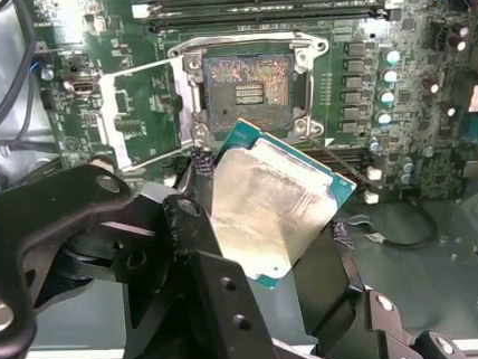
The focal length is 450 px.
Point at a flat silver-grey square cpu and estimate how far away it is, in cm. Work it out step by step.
Location: (276, 207)
Edge pixels: (212, 178), (315, 237)
Apparent span = sqrt((315 - 212)**2 + (237 - 178)**2) = 119 px
True span ~ 4.1 cm
Depth = focal length * true span / apparent span = 450 * 4.1 / 119 = 15.5 cm
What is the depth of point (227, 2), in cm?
26.6
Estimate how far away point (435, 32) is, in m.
0.275
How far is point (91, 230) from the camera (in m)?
0.099
